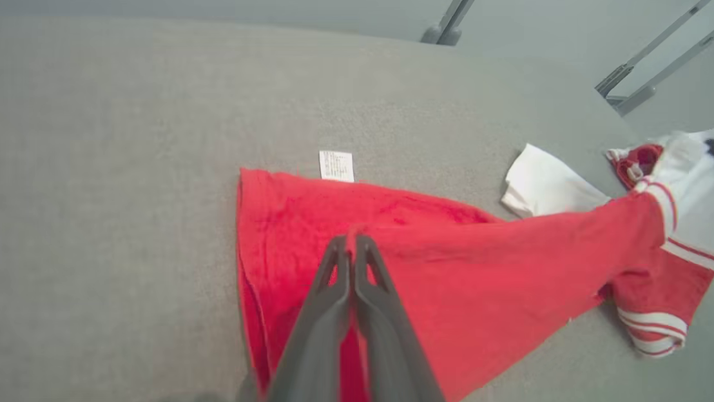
Comparing the spot at pixel x=630, y=385 and the spot at pixel x=66, y=282, the more distant object is the spot at pixel x=630, y=385.
From where the picture was taken, the spot at pixel x=44, y=381 is about 11.9 centimeters away.
Measured from the camera, the spot at pixel x=292, y=183 is 20.8 centimeters away.
Comparing how far the spot at pixel x=192, y=283 and the spot at pixel x=261, y=131 are from the camera, the farther is the spot at pixel x=261, y=131.
The spot at pixel x=113, y=169 sits 17.8 centimeters from the camera.
